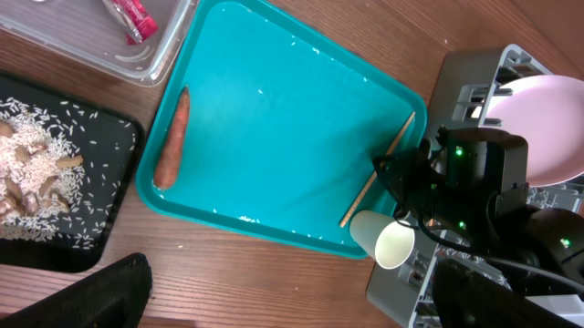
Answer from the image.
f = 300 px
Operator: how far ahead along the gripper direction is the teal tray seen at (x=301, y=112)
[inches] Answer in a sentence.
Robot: The teal tray seen at (x=301, y=112) lies ahead of the gripper tips, along the gripper axis, by 14.1 inches.
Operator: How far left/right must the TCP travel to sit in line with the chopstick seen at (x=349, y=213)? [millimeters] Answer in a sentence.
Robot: The lateral move that lines the hand up with the chopstick seen at (x=349, y=213) is 96 millimeters right.
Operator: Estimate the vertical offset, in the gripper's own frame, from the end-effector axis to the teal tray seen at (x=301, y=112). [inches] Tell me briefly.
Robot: You'd move 2.0 inches down.
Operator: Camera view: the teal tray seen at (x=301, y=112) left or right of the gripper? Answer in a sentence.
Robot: To center on the teal tray seen at (x=301, y=112), the arm must translate right.
